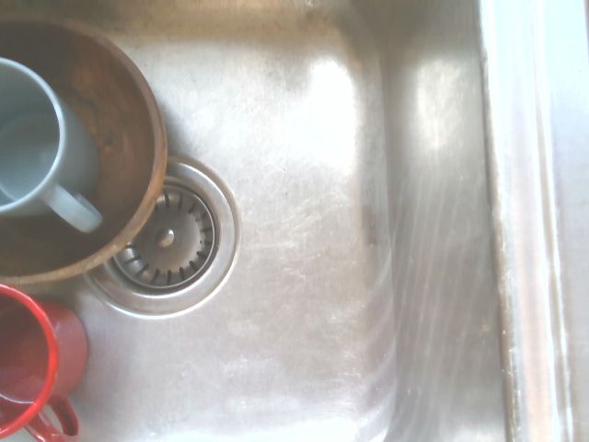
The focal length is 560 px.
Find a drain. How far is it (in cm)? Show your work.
Pixel: (170, 252)
Edge pixels: (144, 286), (202, 202)
Size in the image = sqrt((202 - 144)^2 + (286 - 202)^2) = 102 px
Physical size ≈ 7.6 cm
Depth = focal length * physical size / size in the image = 560 * 7.6 / 102 = 41.7 cm
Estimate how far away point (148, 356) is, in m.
0.41
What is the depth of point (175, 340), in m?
0.41
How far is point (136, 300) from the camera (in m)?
0.42
